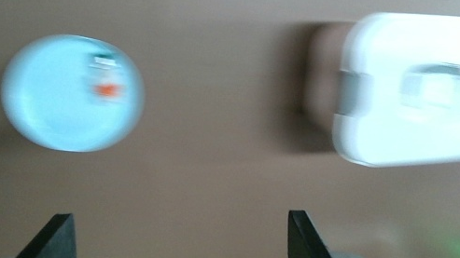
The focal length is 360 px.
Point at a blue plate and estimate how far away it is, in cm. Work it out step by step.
Pixel: (71, 88)
Edges: (2, 93), (143, 93)
Span in pixels = 143 - 2 = 141 px
Physical span ~ 21.4 cm
Distance = focal length * physical span / span in pixels = 360 * 21.4 / 141 = 54.6 cm
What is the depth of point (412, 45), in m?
0.537
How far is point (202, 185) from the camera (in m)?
0.670
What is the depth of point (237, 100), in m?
0.653
